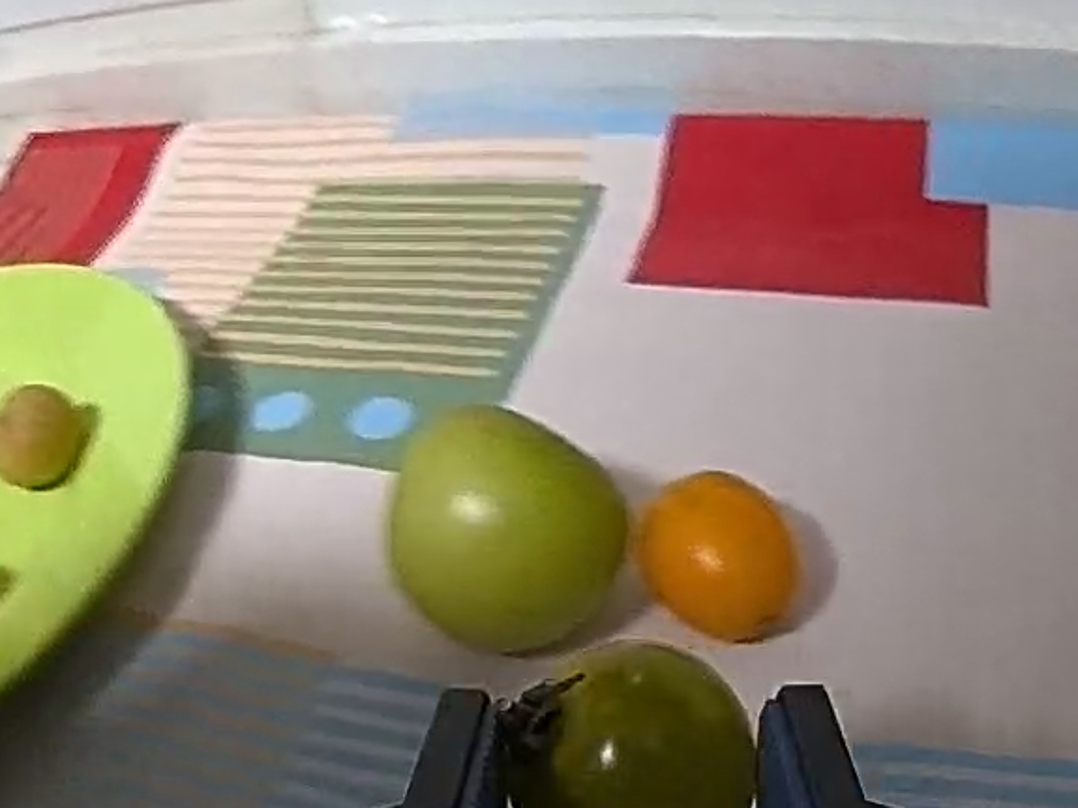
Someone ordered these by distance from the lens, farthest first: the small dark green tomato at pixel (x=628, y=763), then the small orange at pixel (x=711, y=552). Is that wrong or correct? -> Wrong.
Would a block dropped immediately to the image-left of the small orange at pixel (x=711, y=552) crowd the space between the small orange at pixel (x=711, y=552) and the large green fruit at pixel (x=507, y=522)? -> Yes.
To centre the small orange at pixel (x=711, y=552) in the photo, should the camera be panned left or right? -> Right.
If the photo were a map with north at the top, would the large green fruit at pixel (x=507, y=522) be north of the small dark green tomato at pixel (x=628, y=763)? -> Yes.
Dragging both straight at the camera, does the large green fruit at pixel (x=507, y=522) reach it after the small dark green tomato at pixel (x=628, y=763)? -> Yes.
